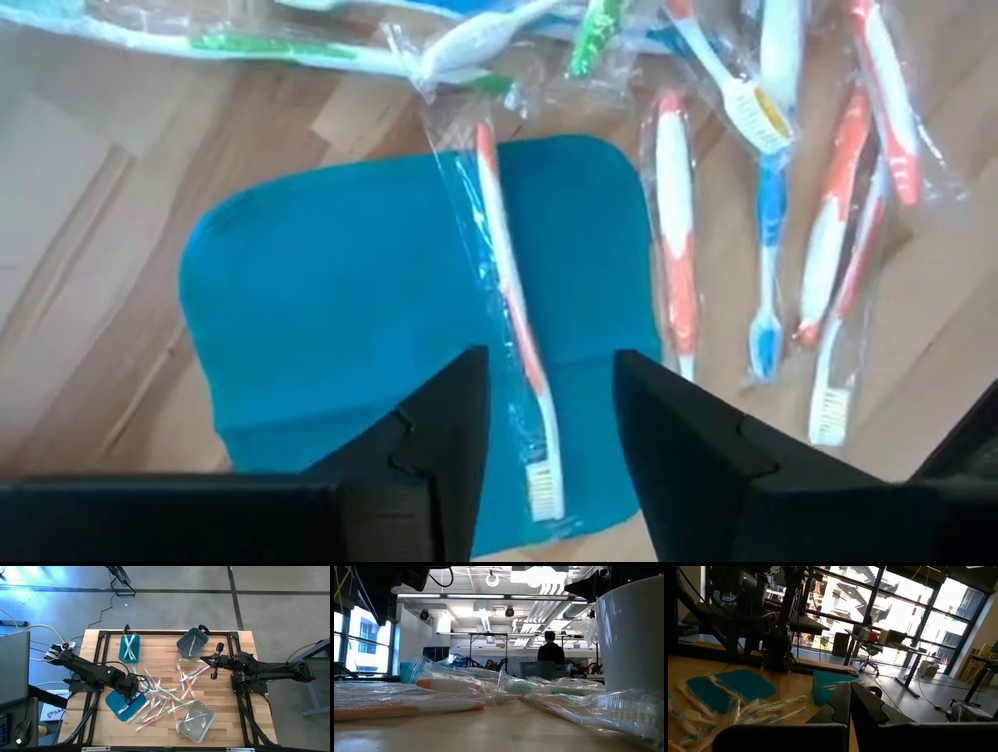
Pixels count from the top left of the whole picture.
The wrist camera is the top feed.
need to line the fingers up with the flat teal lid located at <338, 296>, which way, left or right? The flat teal lid located at <338, 296>? left.
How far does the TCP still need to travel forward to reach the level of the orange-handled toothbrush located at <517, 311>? The orange-handled toothbrush located at <517, 311> is 10.4 centimeters ahead.
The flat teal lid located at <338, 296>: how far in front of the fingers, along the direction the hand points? 10.2 centimeters more.
